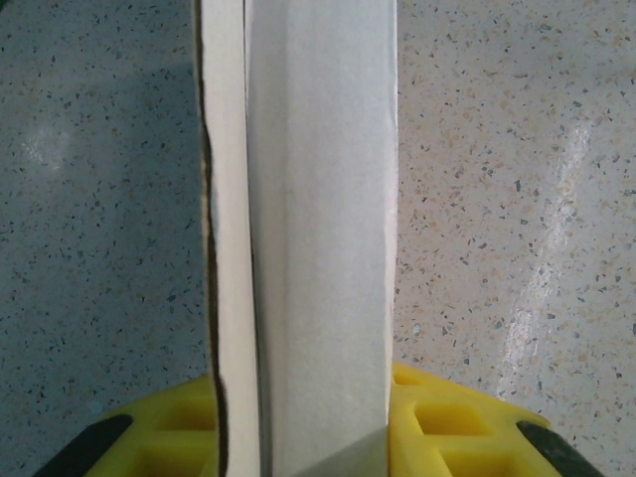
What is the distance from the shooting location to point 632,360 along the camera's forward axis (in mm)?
180

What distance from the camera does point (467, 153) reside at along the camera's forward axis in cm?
19.1

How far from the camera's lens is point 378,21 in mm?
65

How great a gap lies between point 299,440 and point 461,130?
0.568ft

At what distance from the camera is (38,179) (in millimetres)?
215

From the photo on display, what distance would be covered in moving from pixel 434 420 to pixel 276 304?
38mm

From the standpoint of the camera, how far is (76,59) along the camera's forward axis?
0.215 m

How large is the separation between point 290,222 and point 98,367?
0.199 m

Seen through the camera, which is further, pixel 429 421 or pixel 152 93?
pixel 152 93

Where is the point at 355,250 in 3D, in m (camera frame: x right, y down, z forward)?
(0.006, 0.002, 0.062)

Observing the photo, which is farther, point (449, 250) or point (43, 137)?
point (43, 137)

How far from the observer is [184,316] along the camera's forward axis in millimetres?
203

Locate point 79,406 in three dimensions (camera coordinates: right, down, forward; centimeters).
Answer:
(-12.9, 9.2, 20.8)

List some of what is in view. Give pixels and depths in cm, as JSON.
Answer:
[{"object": "box", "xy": [318, 199], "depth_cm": 6.2}]

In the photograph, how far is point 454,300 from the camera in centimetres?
19.0

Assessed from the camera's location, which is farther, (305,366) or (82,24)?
(82,24)

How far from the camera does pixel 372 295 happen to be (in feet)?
0.206

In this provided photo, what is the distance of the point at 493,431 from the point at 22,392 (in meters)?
0.249
